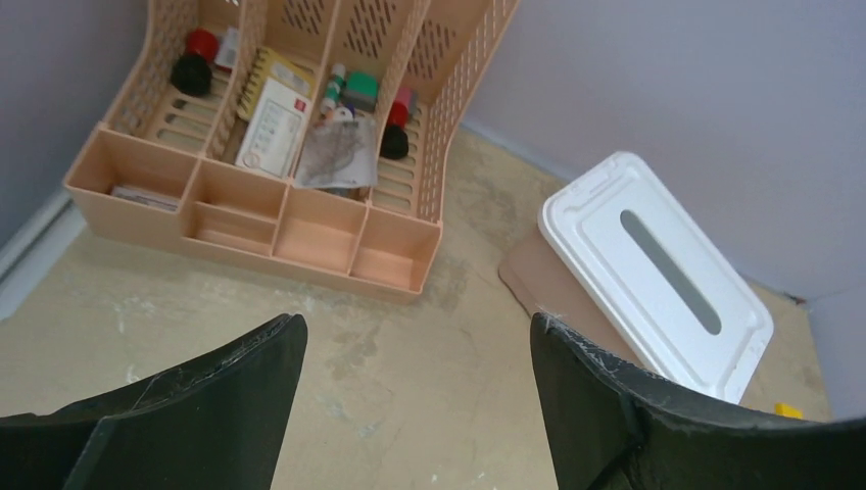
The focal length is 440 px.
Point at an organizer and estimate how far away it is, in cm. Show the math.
Location: (355, 245)
Endpoints: (128, 77), (447, 149)
Apparent size = sqrt((447 - 128)**2 + (149 - 77)**2) = 327 px
True size ~ 33.4 cm
Depth = focal length * true size / apparent size = 440 * 33.4 / 327 = 44.9 cm
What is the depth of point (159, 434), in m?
0.07
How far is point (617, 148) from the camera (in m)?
0.67
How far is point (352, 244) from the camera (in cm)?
47.9
